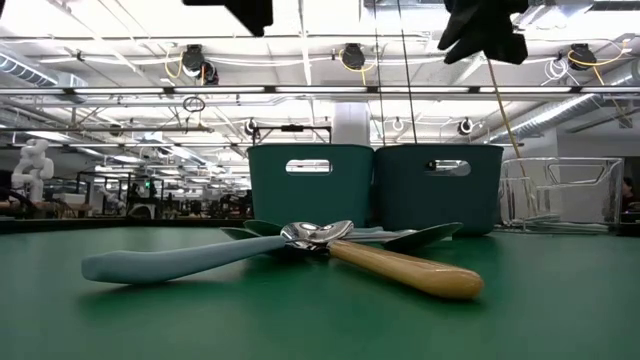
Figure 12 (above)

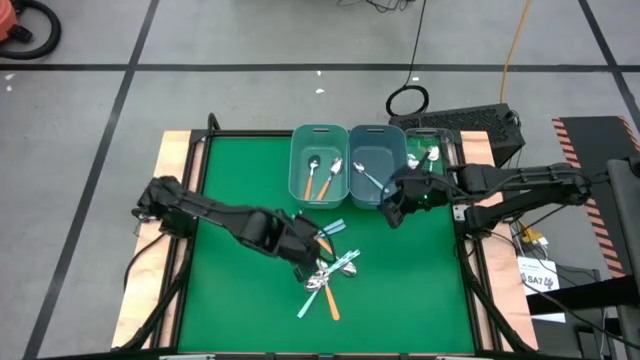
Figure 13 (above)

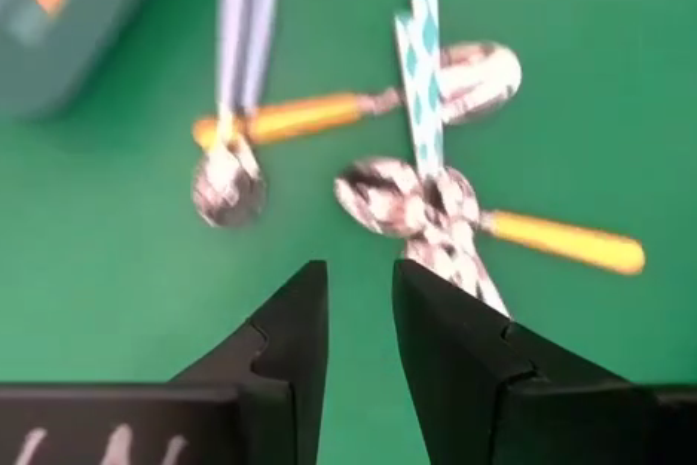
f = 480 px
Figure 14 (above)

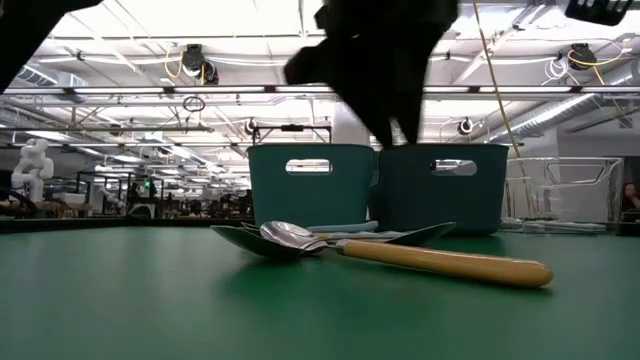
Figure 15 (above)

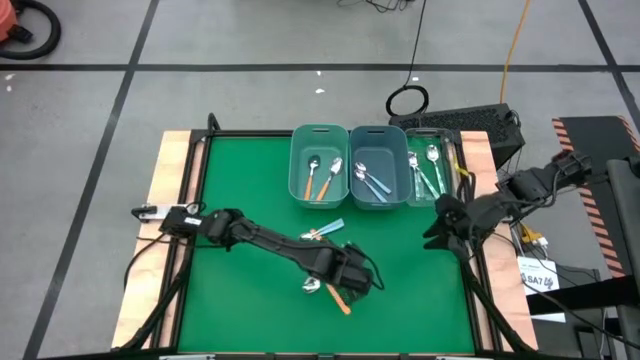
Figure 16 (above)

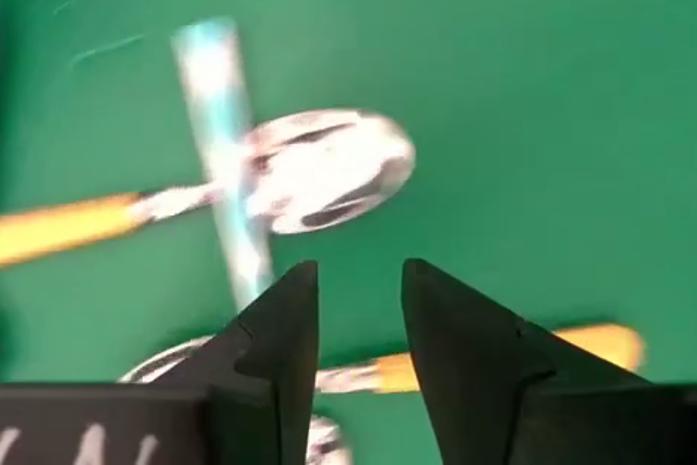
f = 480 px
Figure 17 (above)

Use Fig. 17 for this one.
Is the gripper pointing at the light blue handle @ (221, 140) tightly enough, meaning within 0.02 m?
No.
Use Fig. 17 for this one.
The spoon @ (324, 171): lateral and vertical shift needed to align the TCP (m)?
0.006 to the left and 0.009 up
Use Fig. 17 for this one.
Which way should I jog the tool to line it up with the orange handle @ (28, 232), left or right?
left
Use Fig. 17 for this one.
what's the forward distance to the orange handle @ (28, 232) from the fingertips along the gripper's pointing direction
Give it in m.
0.063
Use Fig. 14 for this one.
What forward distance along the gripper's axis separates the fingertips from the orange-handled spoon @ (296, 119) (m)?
0.187
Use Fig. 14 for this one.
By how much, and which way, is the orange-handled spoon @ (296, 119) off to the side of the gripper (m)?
0.021 to the left
